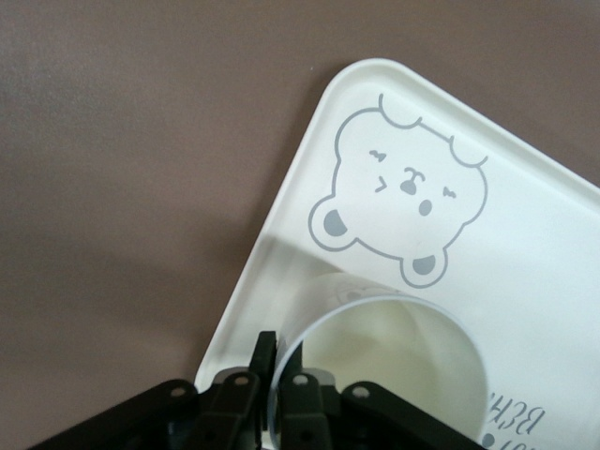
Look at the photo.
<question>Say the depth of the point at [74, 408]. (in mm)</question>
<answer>190 mm.</answer>
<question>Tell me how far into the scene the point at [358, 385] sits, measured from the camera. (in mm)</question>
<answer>113 mm.</answer>
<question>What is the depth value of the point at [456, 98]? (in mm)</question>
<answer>208 mm.</answer>
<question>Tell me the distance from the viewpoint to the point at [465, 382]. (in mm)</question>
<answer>158 mm.</answer>
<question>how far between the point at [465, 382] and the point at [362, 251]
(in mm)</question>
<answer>82 mm.</answer>
